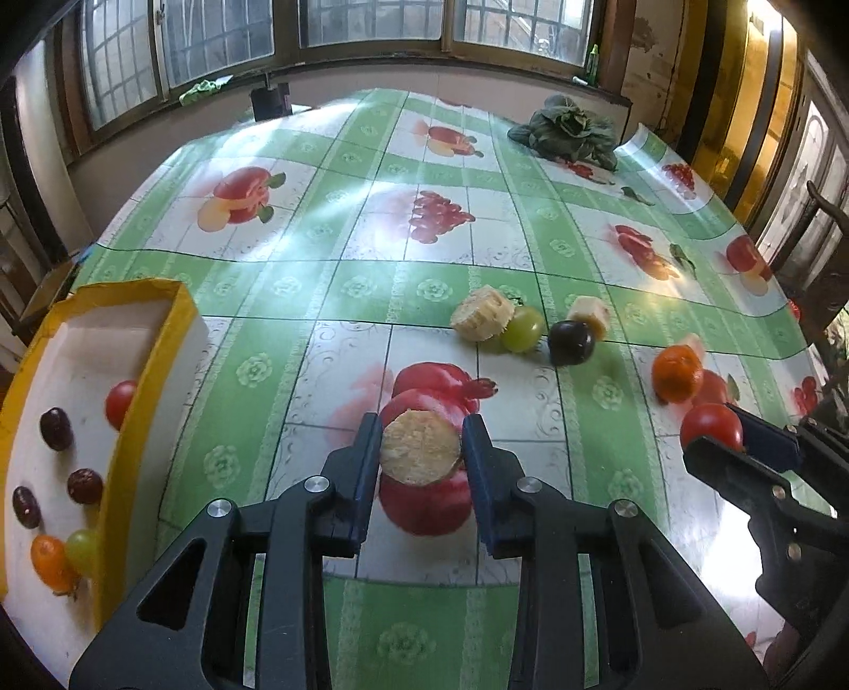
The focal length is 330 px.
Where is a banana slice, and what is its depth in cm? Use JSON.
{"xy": [484, 312], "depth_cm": 16.7}
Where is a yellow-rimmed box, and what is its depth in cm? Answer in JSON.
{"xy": [143, 331], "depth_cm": 17.1}
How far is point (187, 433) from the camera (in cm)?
14.1
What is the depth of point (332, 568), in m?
0.11
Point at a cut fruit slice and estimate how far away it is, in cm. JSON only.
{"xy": [419, 446], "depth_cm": 11.7}
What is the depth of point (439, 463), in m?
0.11
